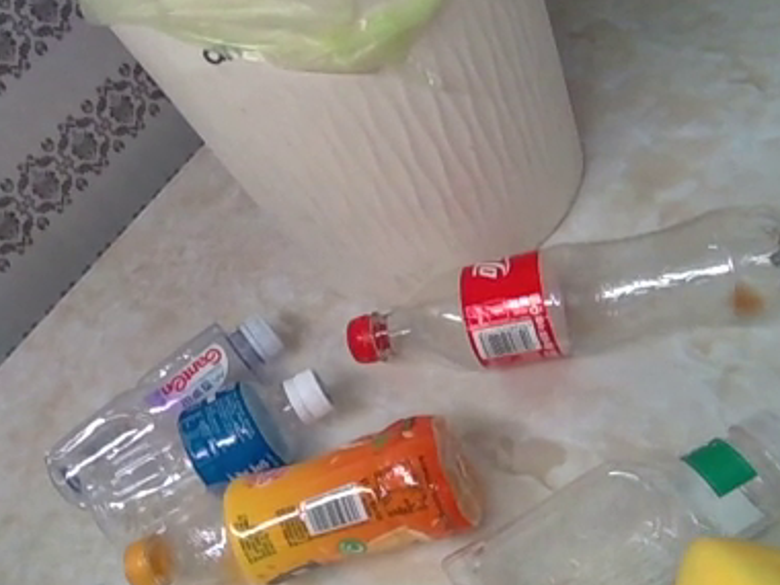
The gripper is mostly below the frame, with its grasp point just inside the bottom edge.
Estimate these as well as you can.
| the red label at (508, 323) along-axis offset from the fingertips | 12 inches |
| L/R of the red label at (508, 323) w.r.t. gripper | right |
| end effector lateral offset to the bottle at (717, 267) | right: 9 inches |
